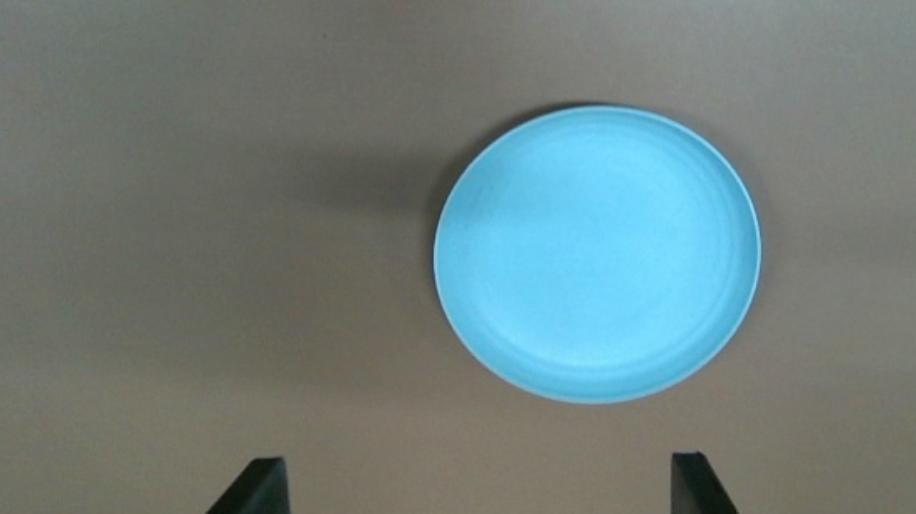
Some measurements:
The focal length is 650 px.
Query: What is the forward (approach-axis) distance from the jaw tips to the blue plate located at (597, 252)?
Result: Roughly 25.1 centimetres.
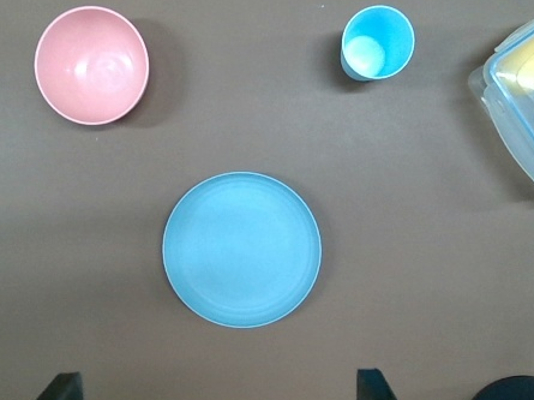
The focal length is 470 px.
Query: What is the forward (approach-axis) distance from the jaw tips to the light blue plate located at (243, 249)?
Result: Roughly 43.0 centimetres.
